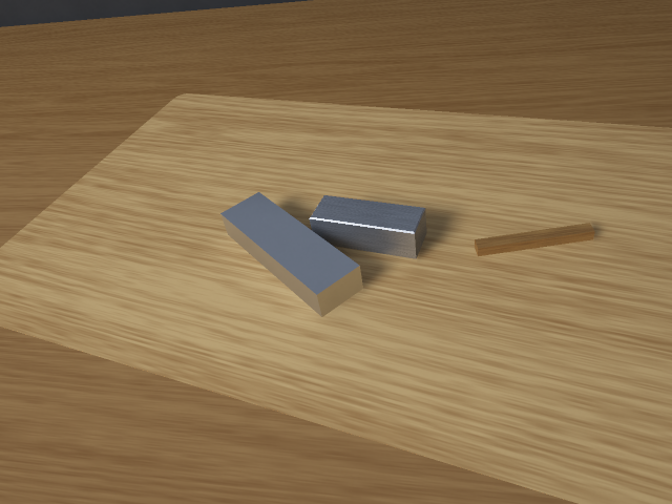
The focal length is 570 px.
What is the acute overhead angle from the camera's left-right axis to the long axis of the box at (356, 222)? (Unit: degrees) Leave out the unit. 22
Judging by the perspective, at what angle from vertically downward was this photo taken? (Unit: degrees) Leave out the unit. 48
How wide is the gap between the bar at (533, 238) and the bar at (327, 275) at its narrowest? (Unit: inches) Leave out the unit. 3.0
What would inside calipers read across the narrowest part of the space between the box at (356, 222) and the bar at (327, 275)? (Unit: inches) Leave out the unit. 0.2
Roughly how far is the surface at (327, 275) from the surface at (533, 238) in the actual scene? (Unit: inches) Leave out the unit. 5.2
